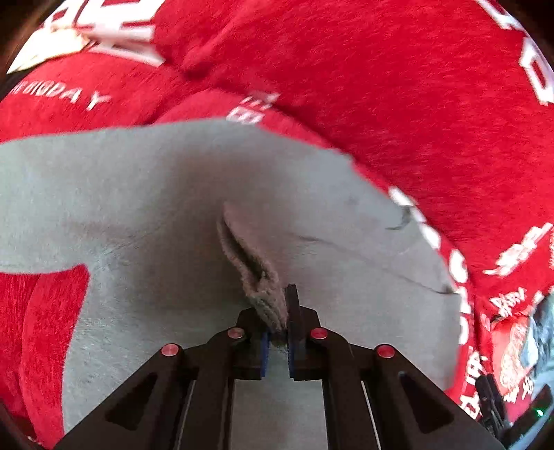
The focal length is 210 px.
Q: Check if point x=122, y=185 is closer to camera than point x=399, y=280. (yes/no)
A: Yes
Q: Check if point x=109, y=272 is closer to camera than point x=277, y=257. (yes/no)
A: Yes
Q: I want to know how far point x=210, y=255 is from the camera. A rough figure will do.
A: 5 inches
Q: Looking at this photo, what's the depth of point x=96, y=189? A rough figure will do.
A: 4 inches
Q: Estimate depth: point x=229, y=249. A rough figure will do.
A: 5 inches
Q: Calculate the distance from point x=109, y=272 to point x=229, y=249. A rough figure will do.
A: 3 inches
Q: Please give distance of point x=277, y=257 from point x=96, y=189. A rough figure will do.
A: 6 inches
